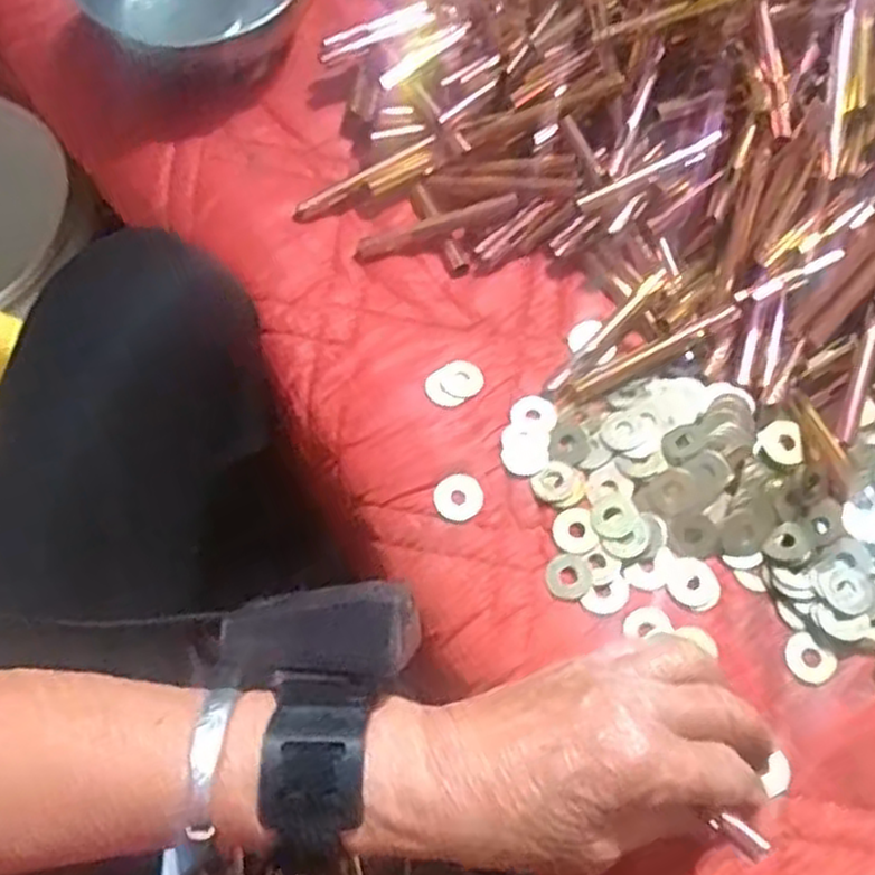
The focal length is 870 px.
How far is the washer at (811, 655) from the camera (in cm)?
38.5
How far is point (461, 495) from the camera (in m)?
0.418
